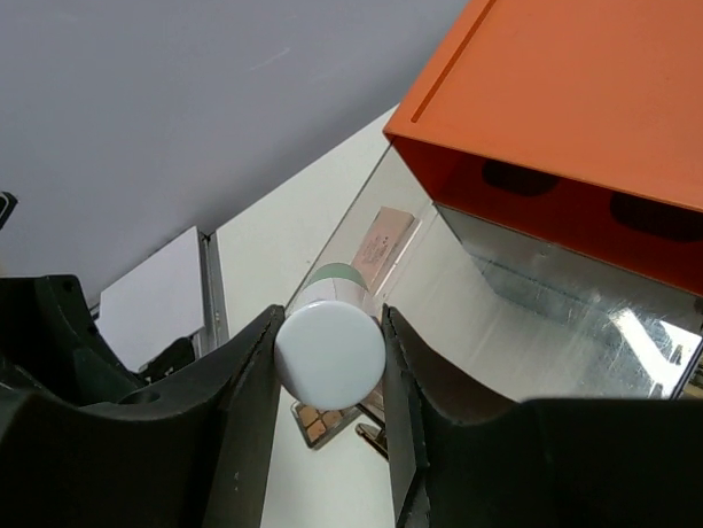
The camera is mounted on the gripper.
[request] Say the depth of the green-white bottle at x=328, y=355. Answer in centimetres. Digits only.
[reply] 11.9
[request] Checking: how far is the green-white bottle at x=328, y=355 from point x=470, y=209? Answer in centimetres. Digits only.
[reply] 17.4
[request] Looking at this photo, what's the depth of point x=165, y=381? Answer in centimetres. Digits only.
[reply] 8.6
[request] Is point x=46, y=75 nearer the camera than point x=470, y=209, or is it the reverse?
[reply] point x=470, y=209
